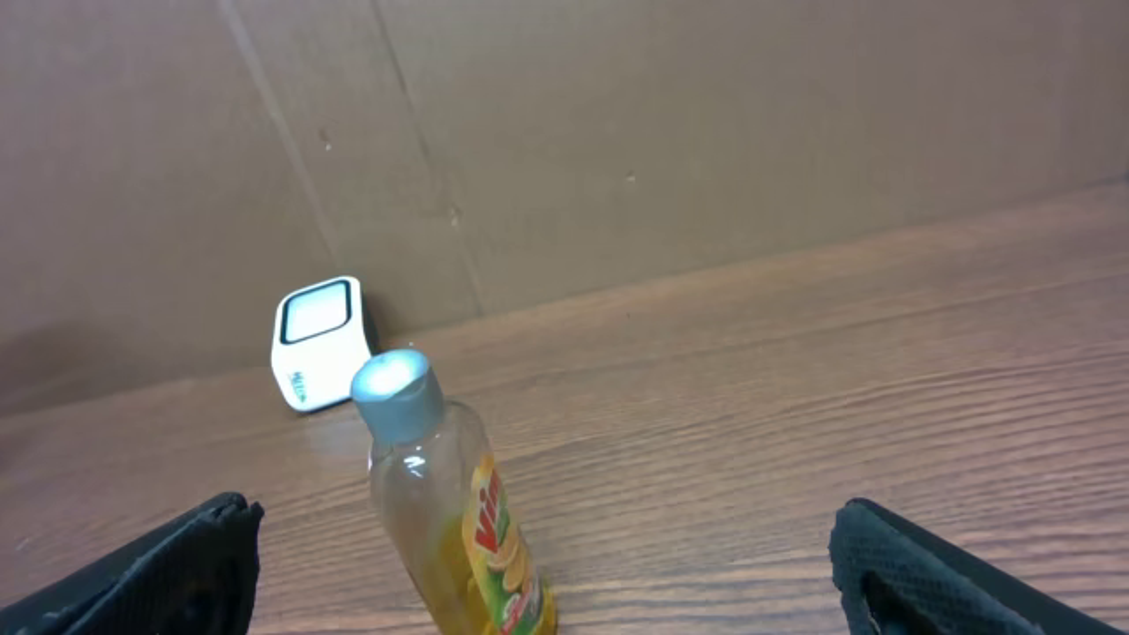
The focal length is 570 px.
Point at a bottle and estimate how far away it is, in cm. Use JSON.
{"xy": [436, 491], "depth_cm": 21.9}
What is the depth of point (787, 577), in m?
0.274
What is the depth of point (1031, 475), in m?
0.289
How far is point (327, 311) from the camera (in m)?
0.571
